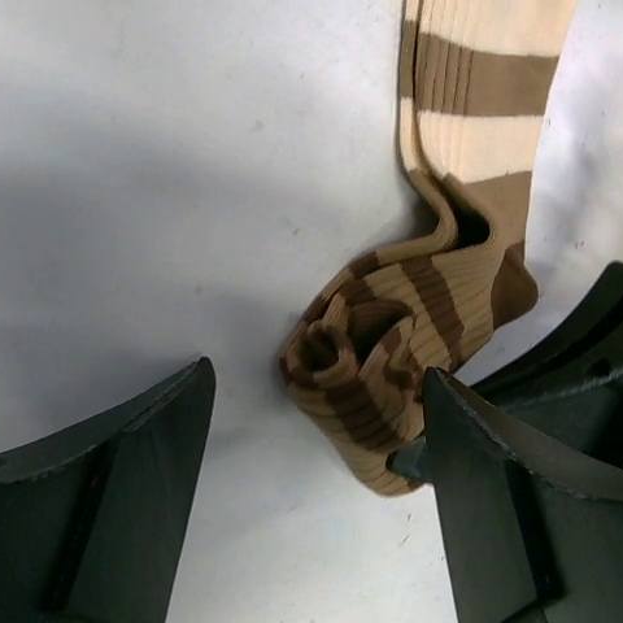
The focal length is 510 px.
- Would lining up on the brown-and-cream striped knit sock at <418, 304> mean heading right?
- Yes.
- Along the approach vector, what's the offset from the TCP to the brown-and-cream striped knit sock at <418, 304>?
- The approach-axis offset between the TCP and the brown-and-cream striped knit sock at <418, 304> is 4 centimetres.
